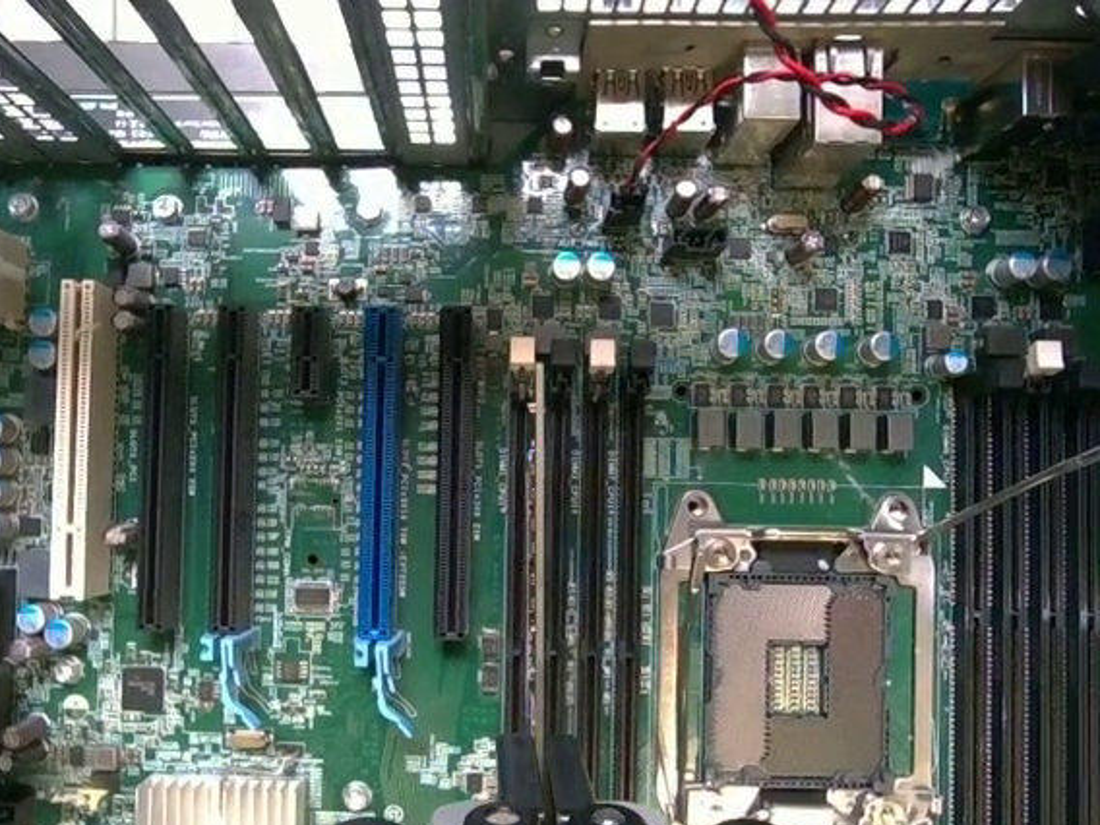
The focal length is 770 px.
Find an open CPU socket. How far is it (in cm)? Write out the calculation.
Pixel: (798, 669)
Edges: (655, 674), (936, 674)
Size in pixels = 936 - 655 = 281 px
Physical size ≈ 7.8 cm
Depth = focal length · physical size / size in pixels = 770 · 7.8 / 281 = 21.4 cm
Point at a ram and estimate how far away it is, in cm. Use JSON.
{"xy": [533, 580], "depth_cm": 21.1}
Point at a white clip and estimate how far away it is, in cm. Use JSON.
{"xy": [523, 353], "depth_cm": 19.6}
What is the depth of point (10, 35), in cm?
16.0
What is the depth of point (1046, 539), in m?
0.205
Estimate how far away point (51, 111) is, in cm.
19.0
